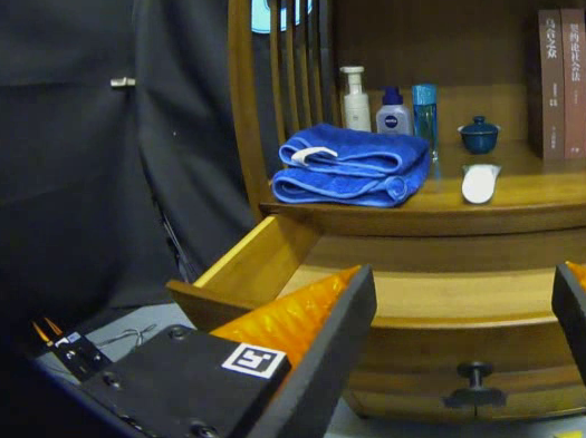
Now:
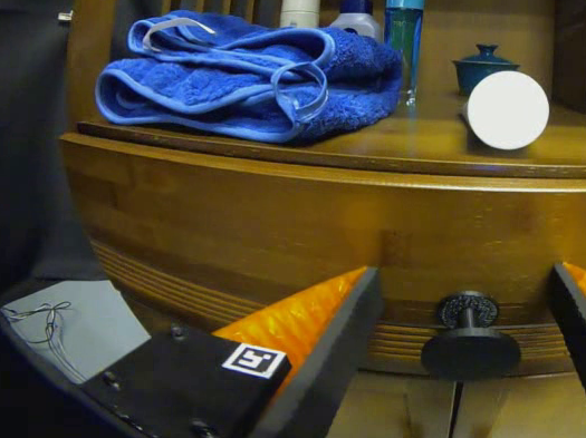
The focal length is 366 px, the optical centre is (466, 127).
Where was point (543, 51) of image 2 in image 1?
[520, 107]
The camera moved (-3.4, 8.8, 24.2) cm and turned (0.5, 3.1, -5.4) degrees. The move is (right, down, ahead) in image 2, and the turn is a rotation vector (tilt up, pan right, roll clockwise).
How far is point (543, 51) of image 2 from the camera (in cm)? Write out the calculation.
Same point in image 1: (520, 107)
Lens distortion: too large to triangulate
Depth ≈ 48.8 cm
